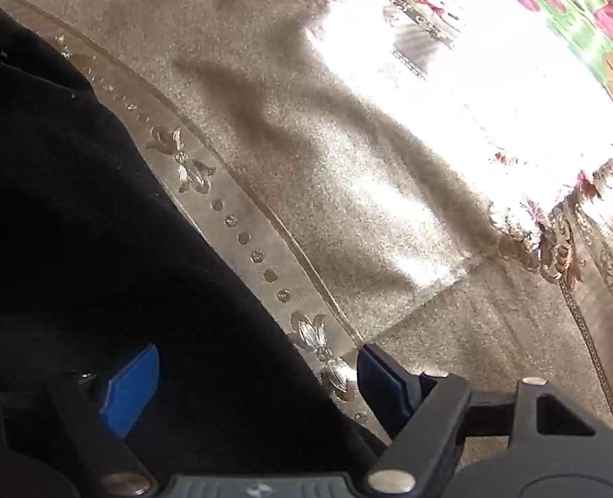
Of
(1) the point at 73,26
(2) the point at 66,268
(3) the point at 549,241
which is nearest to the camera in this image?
(2) the point at 66,268

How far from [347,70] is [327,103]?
0.035 m

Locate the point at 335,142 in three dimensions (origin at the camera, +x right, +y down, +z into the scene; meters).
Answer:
(0.016, -0.058, 0.243)

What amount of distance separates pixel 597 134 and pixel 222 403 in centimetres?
38.4

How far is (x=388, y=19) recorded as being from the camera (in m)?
0.306

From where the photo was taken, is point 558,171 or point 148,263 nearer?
point 148,263

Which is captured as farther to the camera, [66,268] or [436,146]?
[436,146]

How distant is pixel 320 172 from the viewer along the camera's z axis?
234mm

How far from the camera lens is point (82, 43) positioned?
0.224 metres

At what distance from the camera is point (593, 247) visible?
0.914ft

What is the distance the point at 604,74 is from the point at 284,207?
1.427 ft

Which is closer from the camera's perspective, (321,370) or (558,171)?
(321,370)

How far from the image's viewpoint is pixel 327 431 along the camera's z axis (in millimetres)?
142

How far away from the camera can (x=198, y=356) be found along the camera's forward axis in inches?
5.82

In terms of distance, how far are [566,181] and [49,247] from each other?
1.073ft

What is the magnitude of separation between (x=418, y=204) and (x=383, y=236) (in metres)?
0.032

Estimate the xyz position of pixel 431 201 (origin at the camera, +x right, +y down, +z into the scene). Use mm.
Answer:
(70, -26, 246)

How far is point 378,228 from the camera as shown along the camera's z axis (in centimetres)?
23.0

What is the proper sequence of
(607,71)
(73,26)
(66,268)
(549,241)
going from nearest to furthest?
(66,268), (73,26), (549,241), (607,71)

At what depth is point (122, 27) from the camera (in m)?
0.237

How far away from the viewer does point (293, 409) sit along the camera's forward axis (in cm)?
14.5

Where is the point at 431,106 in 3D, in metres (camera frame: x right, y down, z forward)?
(0.083, -0.092, 0.278)

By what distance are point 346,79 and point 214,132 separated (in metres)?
0.093
